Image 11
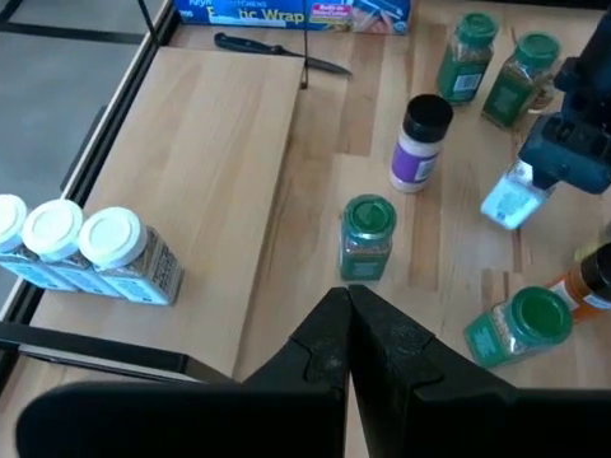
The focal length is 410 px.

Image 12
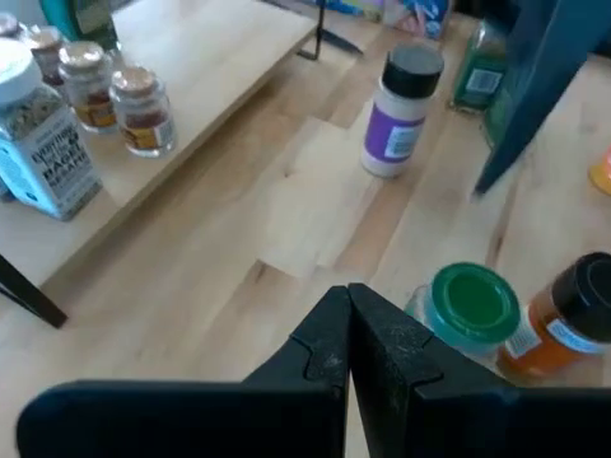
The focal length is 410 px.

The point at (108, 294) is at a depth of thirty centimetres.
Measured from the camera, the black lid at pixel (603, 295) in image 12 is twenty-one centimetres away.
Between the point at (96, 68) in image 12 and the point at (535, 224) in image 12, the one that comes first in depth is the point at (96, 68) in image 12.
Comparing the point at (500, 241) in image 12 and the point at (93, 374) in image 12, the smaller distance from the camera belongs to the point at (93, 374) in image 12.
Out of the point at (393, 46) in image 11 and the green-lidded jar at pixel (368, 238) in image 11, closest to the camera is the green-lidded jar at pixel (368, 238) in image 11.
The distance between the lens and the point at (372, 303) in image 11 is nine centimetres.
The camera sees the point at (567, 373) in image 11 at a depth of thirty-eight centimetres.
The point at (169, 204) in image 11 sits forty-three centimetres from the camera.
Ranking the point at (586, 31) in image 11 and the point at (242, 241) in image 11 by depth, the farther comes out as the point at (586, 31) in image 11.
